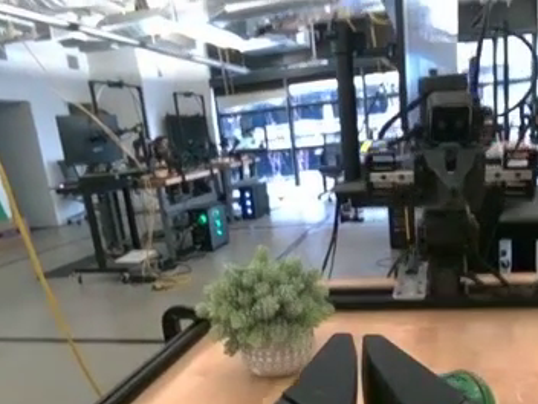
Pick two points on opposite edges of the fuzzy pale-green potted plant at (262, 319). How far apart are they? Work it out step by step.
True span ≈ 13.9 cm
Edge pixels: (228, 354), (312, 269)
Span in pixels = √((312 - 228)² + (354 - 269)²) = 120 px
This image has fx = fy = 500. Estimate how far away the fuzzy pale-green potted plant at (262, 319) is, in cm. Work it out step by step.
Depth = focal length × true span / span in pixels = 500 × 13.9 / 120 = 57.9 cm
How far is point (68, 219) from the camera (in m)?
5.906
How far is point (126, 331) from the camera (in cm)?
316.9
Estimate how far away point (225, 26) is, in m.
5.328
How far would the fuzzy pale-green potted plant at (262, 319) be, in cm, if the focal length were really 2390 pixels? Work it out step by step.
Depth = focal length × true span / span in pixels = 2390 × 13.9 / 120 = 276.8 cm
